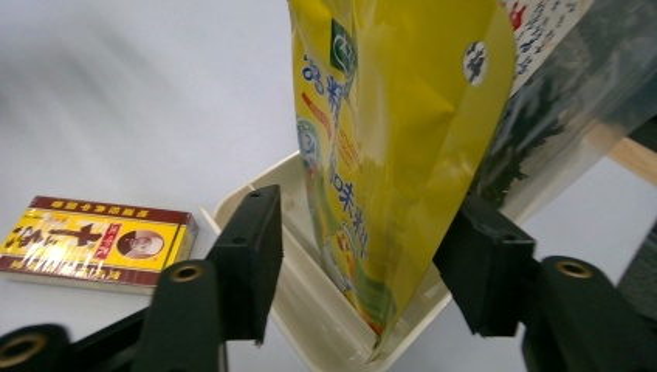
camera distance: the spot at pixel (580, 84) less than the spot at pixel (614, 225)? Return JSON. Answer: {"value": true}
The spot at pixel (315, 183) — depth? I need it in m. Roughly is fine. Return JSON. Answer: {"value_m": 0.20}
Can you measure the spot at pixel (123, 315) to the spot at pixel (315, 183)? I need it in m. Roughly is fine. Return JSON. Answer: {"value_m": 0.17}
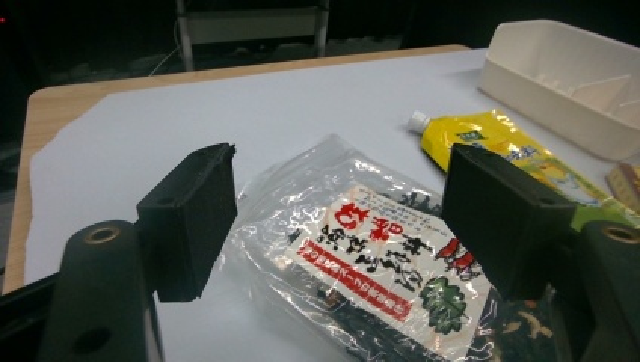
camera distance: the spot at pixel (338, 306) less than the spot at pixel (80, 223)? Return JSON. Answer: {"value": true}
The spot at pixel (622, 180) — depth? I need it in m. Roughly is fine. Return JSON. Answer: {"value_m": 0.33}
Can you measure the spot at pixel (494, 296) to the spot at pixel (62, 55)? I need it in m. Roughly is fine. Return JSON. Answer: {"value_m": 2.21}
